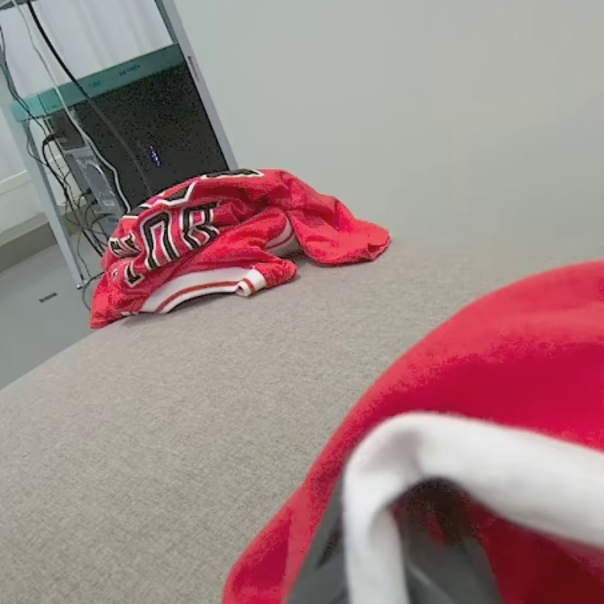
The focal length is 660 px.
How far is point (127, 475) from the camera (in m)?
0.300
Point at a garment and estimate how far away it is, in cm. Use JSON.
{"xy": [204, 240], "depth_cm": 46.6}
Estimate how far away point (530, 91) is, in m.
0.645
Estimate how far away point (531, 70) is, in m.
0.633
